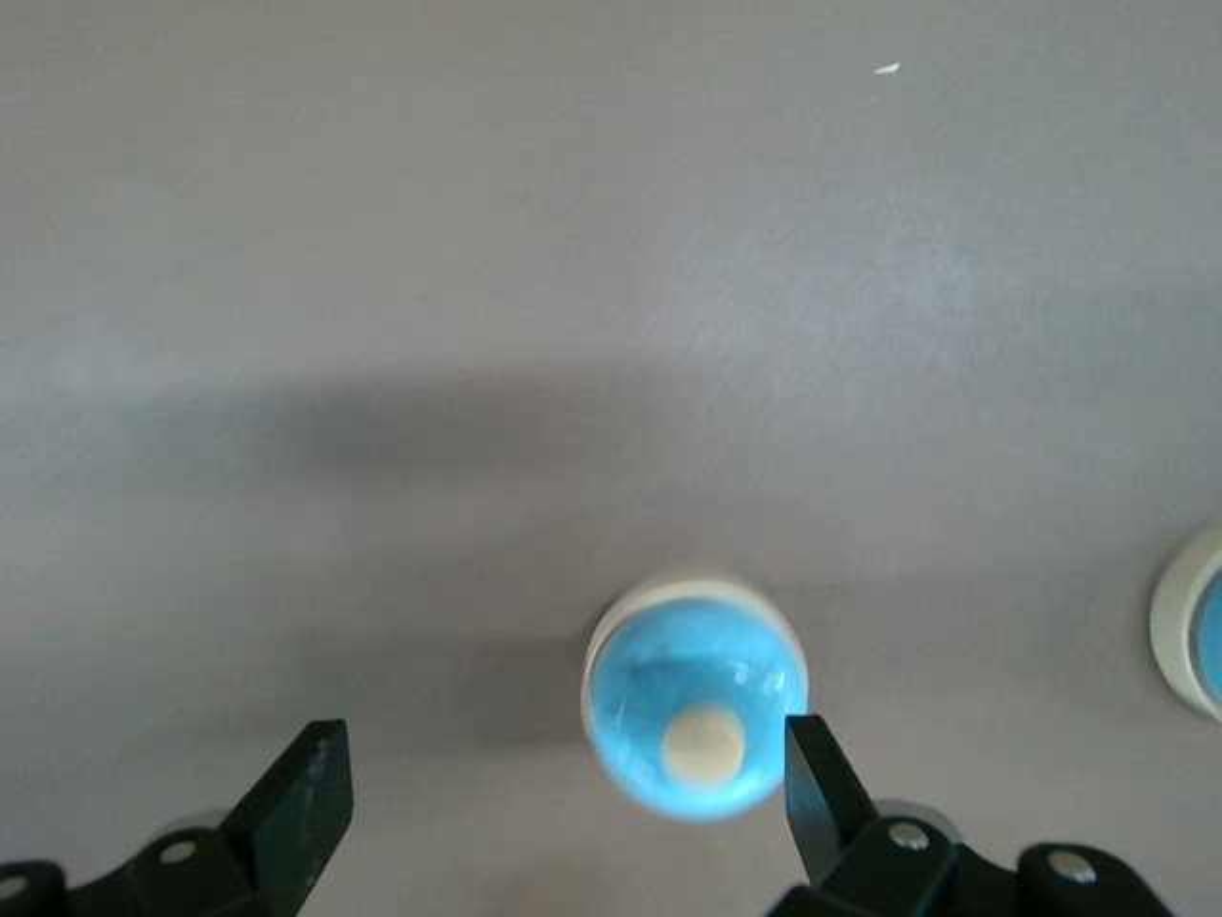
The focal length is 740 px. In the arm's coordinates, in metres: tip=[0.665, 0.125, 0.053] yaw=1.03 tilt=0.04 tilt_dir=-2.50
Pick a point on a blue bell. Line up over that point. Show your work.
Blue bell: pixel (692, 713)
Where the gripper would land: (583, 645)
Offset right in the picture ≈ 0.029 m
Offset up in the picture ≈ -0.004 m
Picture right, in the arm's axes = (cos(yaw), sin(yaw)) = (cos(1.03), sin(1.03)) = (0.515, 0.857)
Picture up, in the arm's axes = (-sin(yaw), cos(yaw)) = (-0.857, 0.515)
Move = offset right × picture right + offset up × picture up = 0.029 × (0.515, 0.857) + (-0.004) × (-0.857, 0.515) = (0.018, 0.023) m
New position = tip + move = (0.665, 0.125) + (0.018, 0.023) = (0.683, 0.148) m
Length of the move = √(0.018² + 0.023²) = 0.029 m
Already lined up (within 0.02 m)? 0.029 ≥ 0.02, so no
